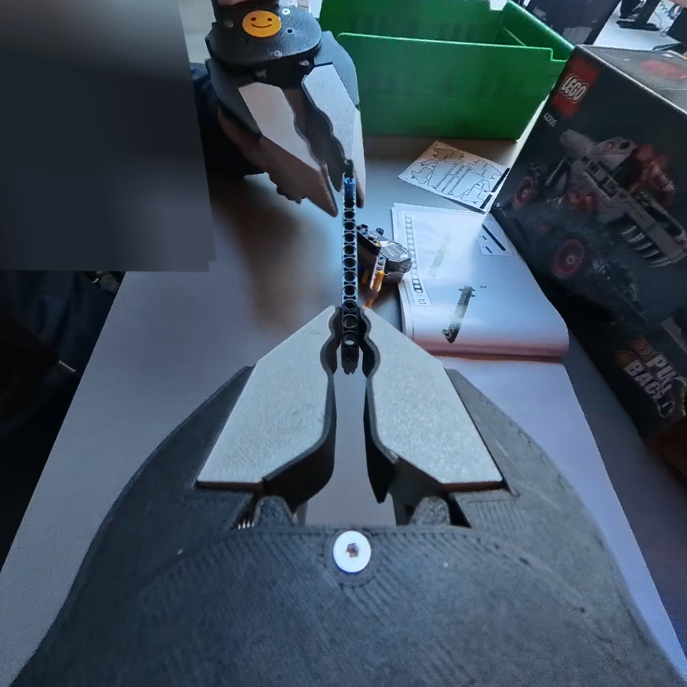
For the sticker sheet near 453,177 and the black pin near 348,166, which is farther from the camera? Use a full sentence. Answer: Comparing how far the sticker sheet near 453,177 and the black pin near 348,166 are from the camera, the farther is the sticker sheet.
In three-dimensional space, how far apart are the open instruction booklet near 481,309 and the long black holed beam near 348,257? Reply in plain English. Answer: Straight-line distance, the open instruction booklet near 481,309 to the long black holed beam near 348,257: 5.9 in.
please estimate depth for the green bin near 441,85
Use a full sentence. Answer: The camera sees the green bin near 441,85 at a depth of 14.4 in.
